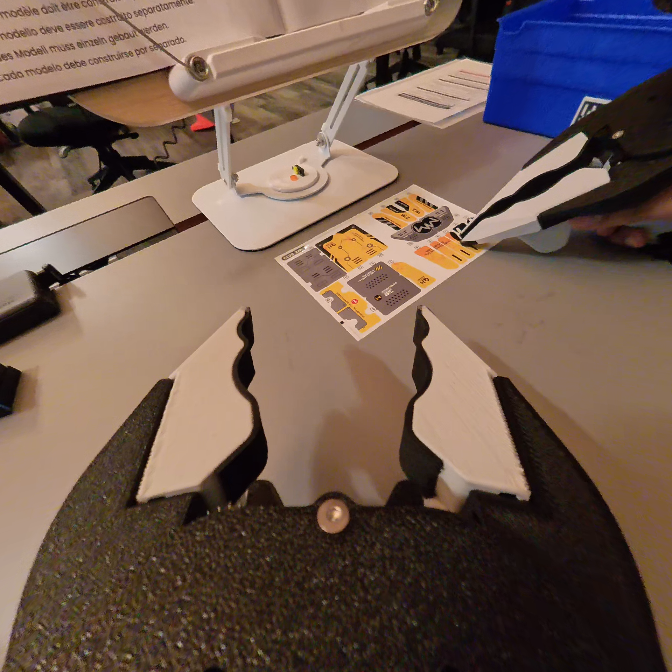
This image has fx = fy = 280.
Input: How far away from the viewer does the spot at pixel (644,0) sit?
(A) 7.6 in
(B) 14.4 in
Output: B
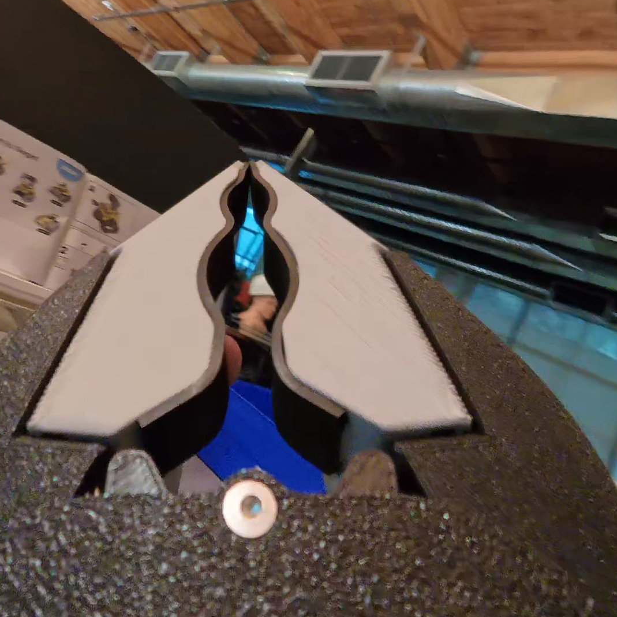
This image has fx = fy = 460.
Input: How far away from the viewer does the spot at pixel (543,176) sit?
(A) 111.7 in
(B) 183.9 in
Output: B
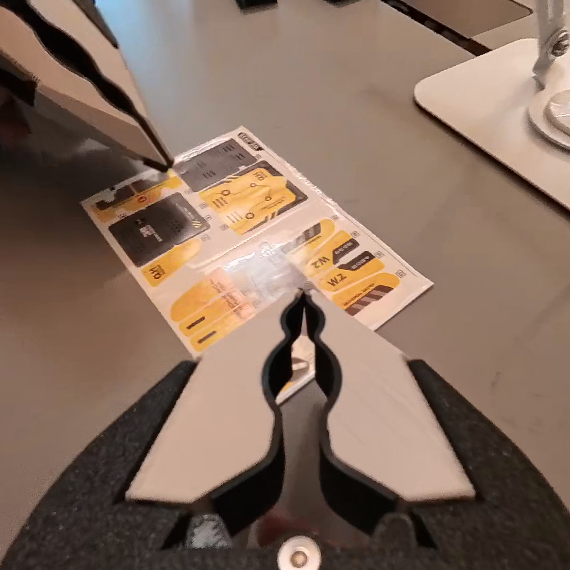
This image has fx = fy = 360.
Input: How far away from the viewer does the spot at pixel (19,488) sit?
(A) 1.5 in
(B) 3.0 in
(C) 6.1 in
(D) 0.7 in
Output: C
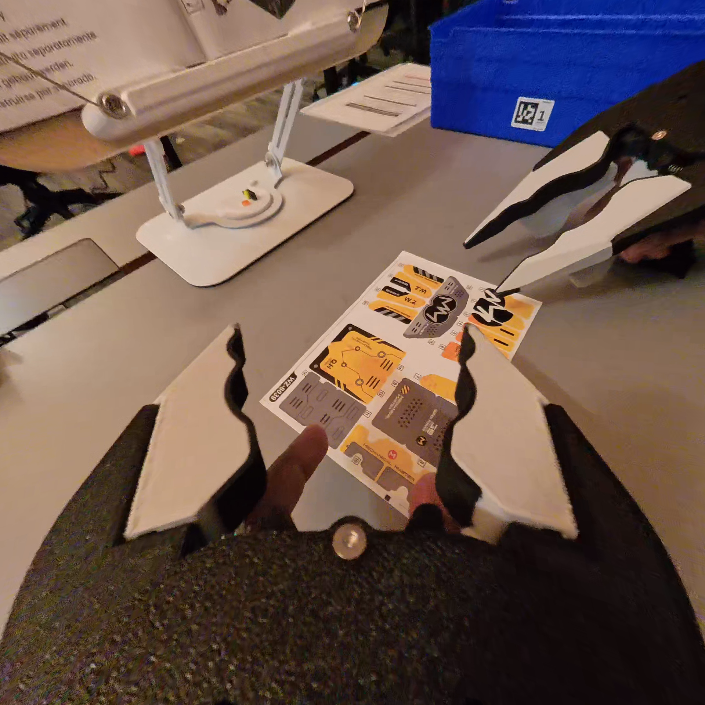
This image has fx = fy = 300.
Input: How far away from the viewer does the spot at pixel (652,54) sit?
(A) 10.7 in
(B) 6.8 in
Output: A
